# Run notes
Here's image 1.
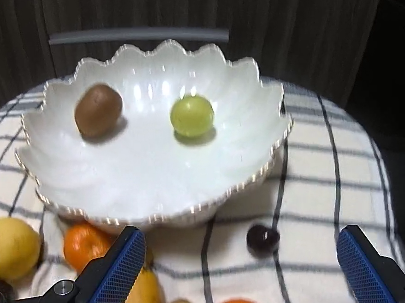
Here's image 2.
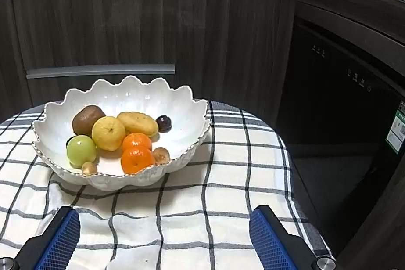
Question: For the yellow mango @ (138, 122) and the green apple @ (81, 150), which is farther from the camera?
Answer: yellow mango

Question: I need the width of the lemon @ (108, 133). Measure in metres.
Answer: 0.052

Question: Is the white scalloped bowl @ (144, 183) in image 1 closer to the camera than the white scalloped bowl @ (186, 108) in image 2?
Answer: yes

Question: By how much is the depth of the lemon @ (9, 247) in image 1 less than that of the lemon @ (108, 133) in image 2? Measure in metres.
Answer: 0.242

